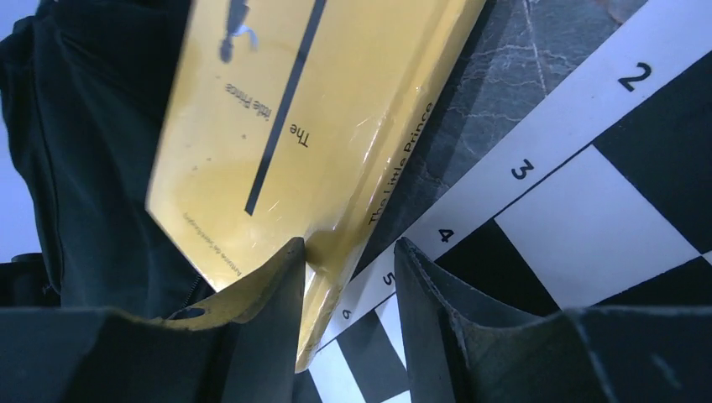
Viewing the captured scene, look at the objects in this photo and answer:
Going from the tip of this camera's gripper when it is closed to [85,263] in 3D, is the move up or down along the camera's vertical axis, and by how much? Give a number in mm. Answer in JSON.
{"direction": "down", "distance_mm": 30}

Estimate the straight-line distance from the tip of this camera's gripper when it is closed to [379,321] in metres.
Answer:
0.045

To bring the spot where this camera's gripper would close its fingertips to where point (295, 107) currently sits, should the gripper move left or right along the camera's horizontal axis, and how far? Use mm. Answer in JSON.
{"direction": "left", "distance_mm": 23}

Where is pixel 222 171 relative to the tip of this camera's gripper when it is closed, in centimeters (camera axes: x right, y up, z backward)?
(-6.4, 3.2, -3.2)

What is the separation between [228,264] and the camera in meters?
0.183

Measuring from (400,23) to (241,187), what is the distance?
102 mm

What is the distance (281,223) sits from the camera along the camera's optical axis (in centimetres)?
16.0

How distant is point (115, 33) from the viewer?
21.0 centimetres

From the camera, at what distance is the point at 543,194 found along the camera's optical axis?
0.112 m

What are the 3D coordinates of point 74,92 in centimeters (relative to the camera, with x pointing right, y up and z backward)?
(-18.1, 7.1, -23.3)

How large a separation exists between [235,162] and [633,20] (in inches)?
6.13

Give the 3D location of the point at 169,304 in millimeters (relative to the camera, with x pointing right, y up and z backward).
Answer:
(-127, -70, -248)

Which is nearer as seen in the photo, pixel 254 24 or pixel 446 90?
pixel 446 90

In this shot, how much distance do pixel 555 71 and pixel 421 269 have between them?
71mm

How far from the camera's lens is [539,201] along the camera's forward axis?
4.48 inches

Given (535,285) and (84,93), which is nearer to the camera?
(535,285)

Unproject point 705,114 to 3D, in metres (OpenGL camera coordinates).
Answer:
(0.083, 0.021, -0.085)

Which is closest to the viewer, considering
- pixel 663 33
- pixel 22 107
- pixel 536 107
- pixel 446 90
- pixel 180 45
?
pixel 663 33

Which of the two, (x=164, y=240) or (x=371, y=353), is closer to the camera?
(x=371, y=353)

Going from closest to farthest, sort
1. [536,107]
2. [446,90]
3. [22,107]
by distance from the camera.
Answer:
[536,107] < [446,90] < [22,107]

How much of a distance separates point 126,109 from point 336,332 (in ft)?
0.601

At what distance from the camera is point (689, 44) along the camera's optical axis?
87 mm

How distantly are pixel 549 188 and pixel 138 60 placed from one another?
9.08 inches

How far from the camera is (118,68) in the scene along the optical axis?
0.213m

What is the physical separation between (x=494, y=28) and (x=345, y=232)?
88 millimetres

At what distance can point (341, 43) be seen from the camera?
136mm

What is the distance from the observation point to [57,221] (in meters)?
0.297
